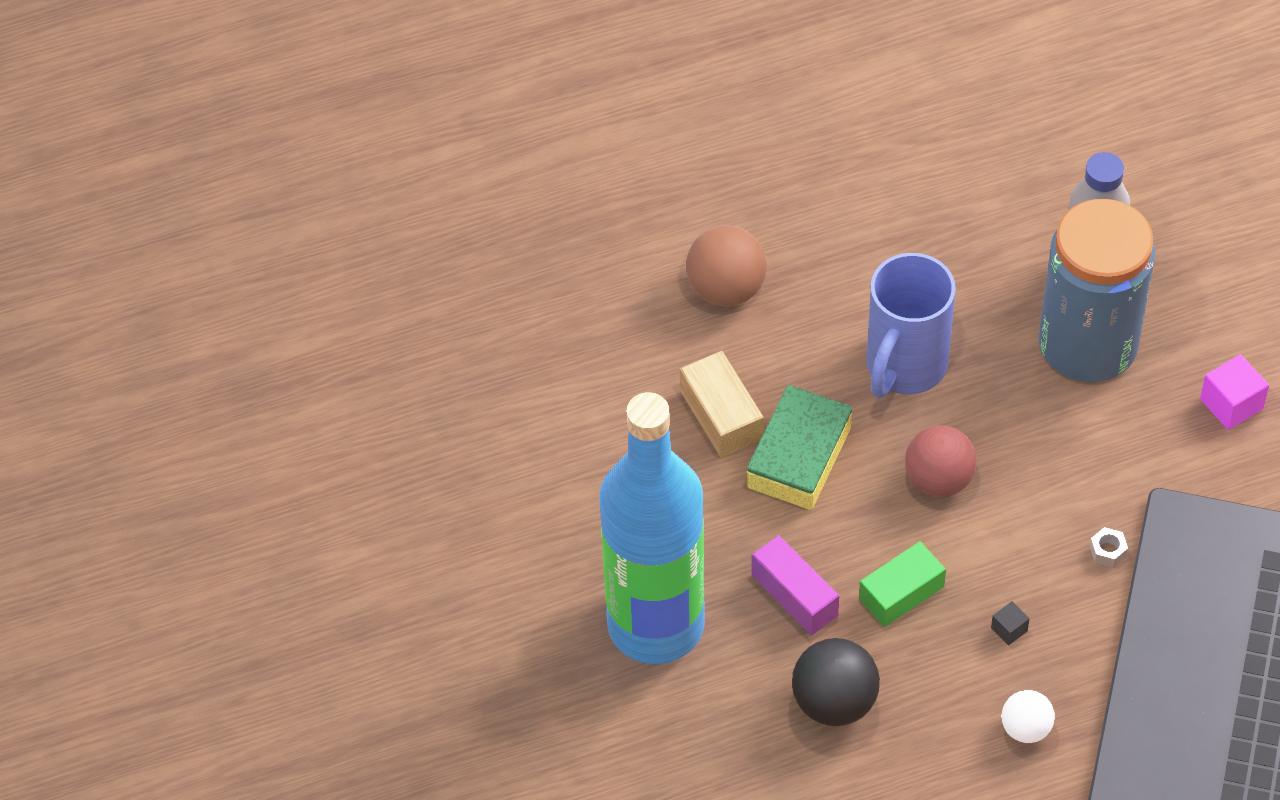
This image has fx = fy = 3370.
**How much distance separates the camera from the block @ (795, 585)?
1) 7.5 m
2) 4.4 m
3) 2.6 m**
3) 2.6 m

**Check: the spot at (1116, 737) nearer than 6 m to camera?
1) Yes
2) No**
1) Yes

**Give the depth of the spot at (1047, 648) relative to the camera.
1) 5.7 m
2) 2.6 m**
2) 2.6 m

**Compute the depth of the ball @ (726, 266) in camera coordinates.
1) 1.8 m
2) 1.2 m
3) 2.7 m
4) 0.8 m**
3) 2.7 m

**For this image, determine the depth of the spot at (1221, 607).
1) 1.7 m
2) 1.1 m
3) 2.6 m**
3) 2.6 m

